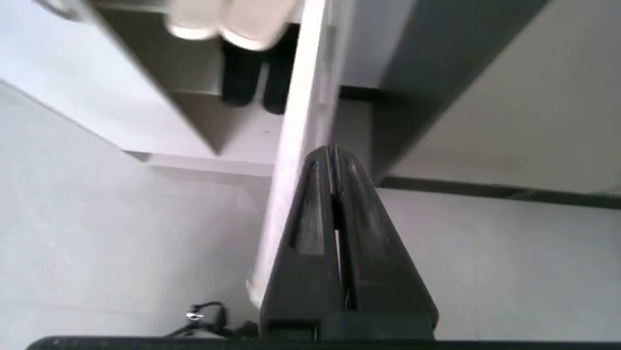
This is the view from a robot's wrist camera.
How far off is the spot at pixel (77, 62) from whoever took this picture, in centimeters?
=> 46.9 cm
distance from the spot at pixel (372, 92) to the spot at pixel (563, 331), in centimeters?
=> 99.9 cm
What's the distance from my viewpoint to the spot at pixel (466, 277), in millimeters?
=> 1021 mm
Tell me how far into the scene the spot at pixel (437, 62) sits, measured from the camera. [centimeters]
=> 54.5 cm
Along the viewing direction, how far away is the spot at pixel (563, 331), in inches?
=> 39.2 in
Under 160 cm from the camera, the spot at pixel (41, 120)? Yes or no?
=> yes
